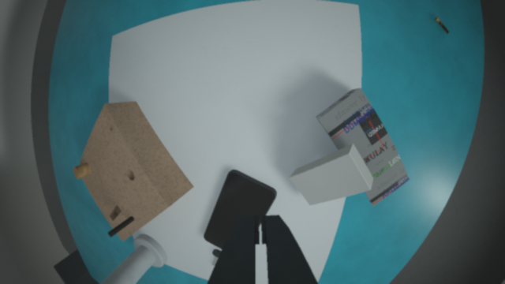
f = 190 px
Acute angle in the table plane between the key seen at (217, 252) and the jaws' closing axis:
68°
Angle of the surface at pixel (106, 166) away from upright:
90°
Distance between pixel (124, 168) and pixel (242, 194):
0.176m
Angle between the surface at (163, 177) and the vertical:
0°
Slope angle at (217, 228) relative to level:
0°
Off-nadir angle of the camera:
18°
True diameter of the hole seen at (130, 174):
0.017m
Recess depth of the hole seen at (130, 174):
0.008m
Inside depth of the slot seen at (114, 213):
0.019m
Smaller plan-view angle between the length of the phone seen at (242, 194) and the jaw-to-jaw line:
65°
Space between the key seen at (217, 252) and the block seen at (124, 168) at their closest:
0.113m
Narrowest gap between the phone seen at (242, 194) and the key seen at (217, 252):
0.012m
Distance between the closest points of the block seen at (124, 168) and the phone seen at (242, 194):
0.044m
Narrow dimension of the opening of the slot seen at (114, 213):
0.014m
